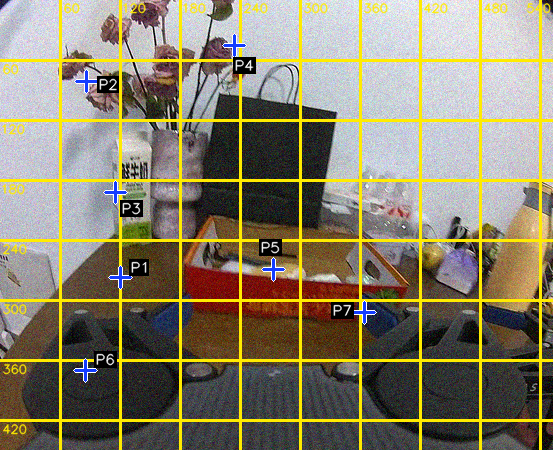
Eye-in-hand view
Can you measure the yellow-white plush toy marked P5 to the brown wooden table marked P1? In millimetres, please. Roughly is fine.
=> 254
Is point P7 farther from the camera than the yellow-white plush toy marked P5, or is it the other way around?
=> yellow-white plush toy marked P5
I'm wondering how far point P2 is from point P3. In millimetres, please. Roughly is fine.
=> 387
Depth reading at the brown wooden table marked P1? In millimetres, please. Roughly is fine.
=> 369
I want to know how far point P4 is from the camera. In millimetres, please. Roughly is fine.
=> 507
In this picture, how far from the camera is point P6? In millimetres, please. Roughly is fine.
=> 46
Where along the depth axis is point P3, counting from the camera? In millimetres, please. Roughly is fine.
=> 431
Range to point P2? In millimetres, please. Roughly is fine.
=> 469
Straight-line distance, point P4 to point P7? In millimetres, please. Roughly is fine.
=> 641
